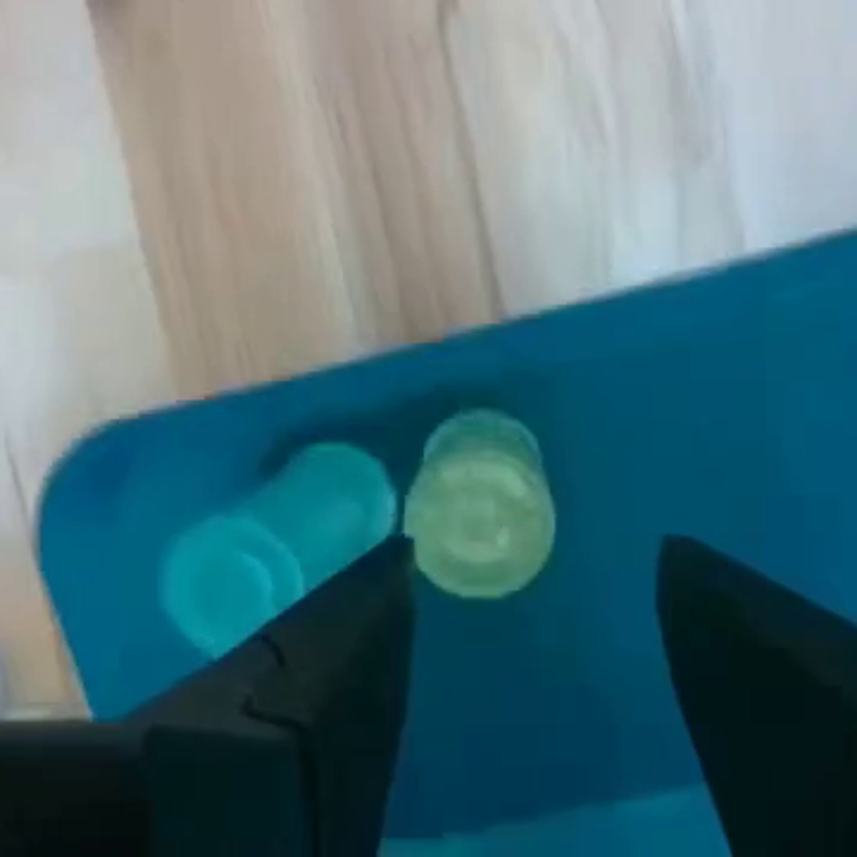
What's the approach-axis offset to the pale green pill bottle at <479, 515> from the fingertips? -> 0.6 cm.
